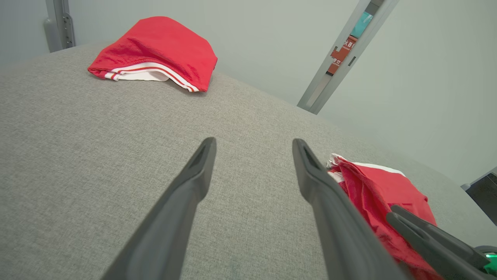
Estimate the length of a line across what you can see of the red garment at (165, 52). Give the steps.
Actual size ≈ 17.3 cm
Endpoints: (112, 44), (216, 60)
Apparent size = sqrt((216 - 112)^2 + (60 - 44)^2) = 105 px
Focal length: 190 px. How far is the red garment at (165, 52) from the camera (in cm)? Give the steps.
Distance = focal length * actual size / apparent size = 190 * 17.3 / 105 = 31.3 cm
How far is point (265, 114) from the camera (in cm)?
36.5
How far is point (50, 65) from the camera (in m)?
0.272
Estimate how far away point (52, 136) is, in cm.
19.1
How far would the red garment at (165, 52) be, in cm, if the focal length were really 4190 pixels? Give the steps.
Distance = focal length * actual size / apparent size = 4190 * 17.3 / 105 = 690.4 cm
